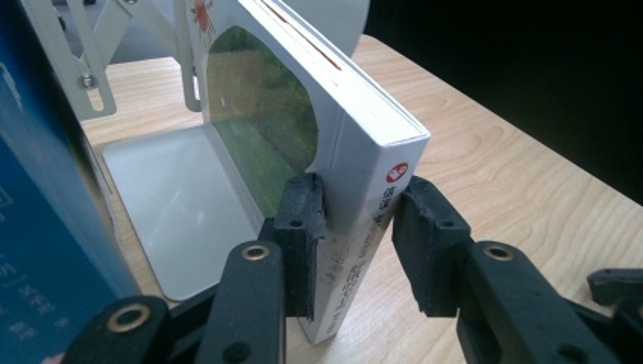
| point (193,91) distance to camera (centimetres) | 24.4 |
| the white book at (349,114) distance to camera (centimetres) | 7.8 |
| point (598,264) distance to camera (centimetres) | 23.9 |
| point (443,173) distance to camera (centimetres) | 27.9 |
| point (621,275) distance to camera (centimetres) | 19.8 |
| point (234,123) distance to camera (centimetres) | 18.8 |
